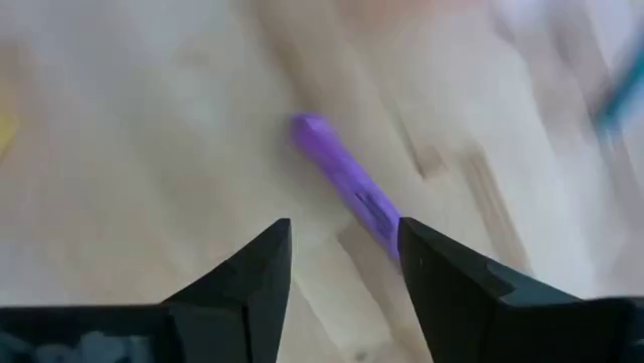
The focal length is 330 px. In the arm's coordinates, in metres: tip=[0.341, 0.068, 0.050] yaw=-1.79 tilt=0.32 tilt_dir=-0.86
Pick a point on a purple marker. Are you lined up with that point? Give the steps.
Purple marker: at (346, 187)
Spot straight below the gripper: (315, 201)
Error right in the picture ≈ 0.017 m
Error up in the picture ≈ 0.007 m
Picture right, in the arm's axes = (cos(yaw), sin(yaw)) = (cos(-1.79), sin(-1.79)) = (-0.217, -0.976)
Picture up, in the arm's axes = (-sin(yaw), cos(yaw)) = (0.976, -0.217)
Move = error right · picture right + error up · picture up = 0.017 · (-0.217, -0.976) + 0.007 · (0.976, -0.217) = (0.003, -0.018) m
New position = tip + move = (0.341, 0.068) + (0.003, -0.018) = (0.344, 0.050) m
Length of the move = √(0.003² + (-0.018)²) = 0.018 m
Lined up (within 0.02 m)? 0.018 < 0.02, so yes
